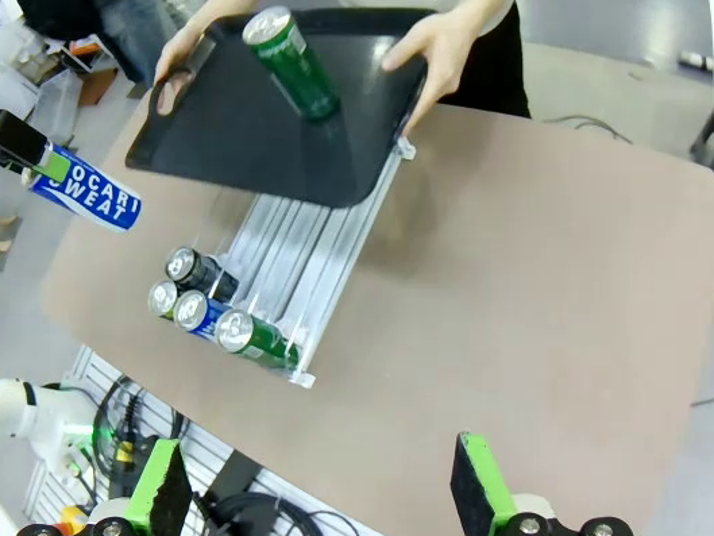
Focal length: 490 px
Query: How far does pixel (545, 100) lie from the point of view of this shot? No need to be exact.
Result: 170 centimetres
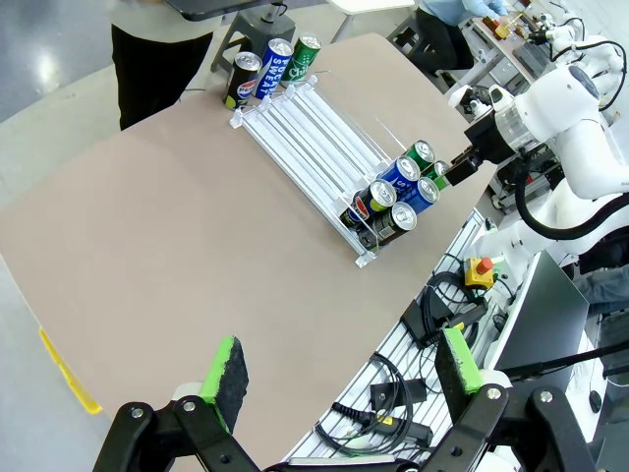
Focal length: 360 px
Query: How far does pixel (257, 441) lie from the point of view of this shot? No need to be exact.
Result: 48 centimetres
